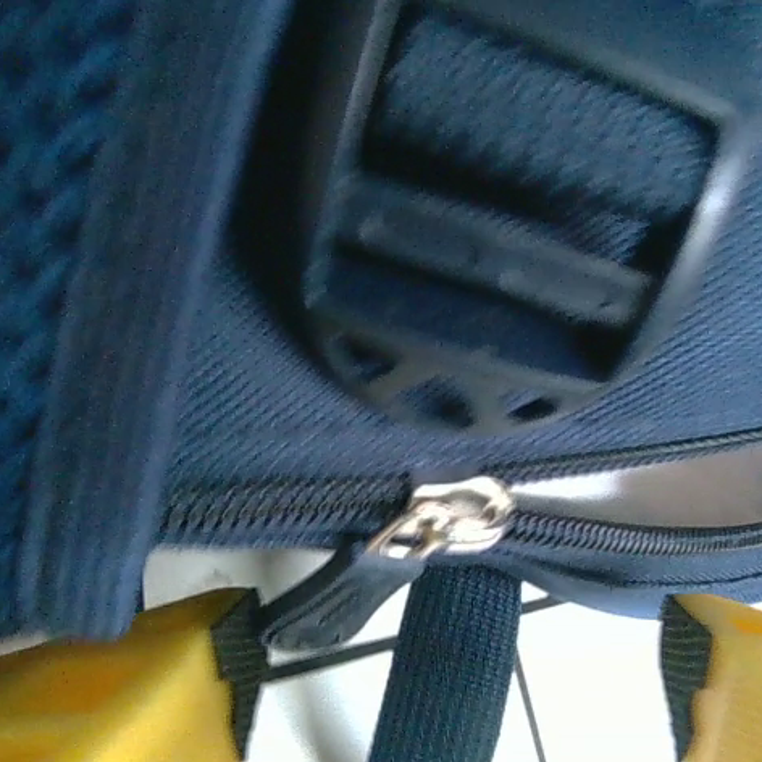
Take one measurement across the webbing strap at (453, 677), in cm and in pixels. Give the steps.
Real size ≈ 1.9 cm
Edges: (392, 663), (507, 691)
Size in the image = √((507 − 392)² + (691 − 663)²) = 118 px
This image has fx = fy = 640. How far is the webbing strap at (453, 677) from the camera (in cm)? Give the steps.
Distance = focal length × real size / size in the image = 640 × 1.9 / 118 = 10.3 cm
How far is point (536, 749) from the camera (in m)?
0.17
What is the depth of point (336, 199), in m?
0.06
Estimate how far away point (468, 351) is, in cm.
7.1
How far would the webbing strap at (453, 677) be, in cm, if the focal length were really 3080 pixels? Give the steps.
Distance = focal length × real size / size in the image = 3080 × 1.9 / 118 = 49.6 cm
